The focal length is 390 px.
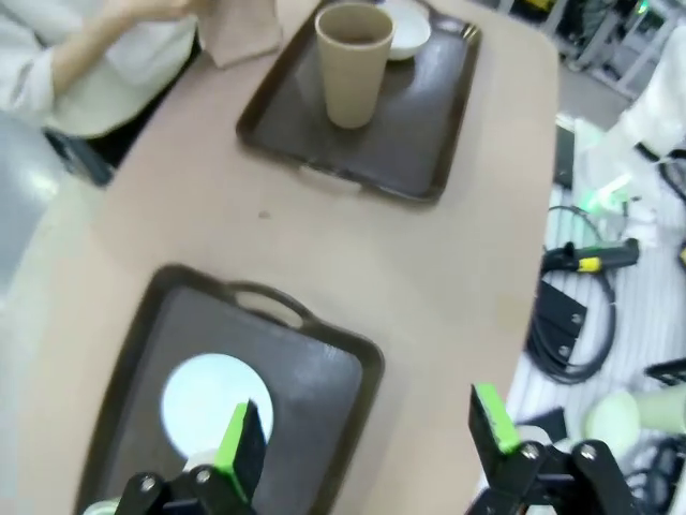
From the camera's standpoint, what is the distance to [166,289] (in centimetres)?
43.5

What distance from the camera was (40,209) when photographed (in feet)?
4.73

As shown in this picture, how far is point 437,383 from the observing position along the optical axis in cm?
42.6

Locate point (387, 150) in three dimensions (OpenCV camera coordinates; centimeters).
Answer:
(6.0, -15.0, 50.4)

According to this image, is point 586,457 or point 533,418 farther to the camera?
point 533,418

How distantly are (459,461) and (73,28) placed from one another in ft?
2.46

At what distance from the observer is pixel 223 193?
481 mm

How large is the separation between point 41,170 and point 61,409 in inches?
67.43

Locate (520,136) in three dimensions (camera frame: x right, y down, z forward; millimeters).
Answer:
(270, -192, 531)

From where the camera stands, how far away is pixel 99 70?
18.66 inches

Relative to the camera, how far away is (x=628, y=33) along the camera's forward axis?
6.041 feet

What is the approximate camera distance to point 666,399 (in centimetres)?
45.0

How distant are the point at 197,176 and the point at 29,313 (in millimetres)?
1507

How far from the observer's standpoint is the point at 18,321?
1.32 m

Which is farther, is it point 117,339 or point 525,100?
point 525,100

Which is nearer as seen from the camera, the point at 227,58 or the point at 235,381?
the point at 235,381

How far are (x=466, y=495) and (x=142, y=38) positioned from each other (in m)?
0.78
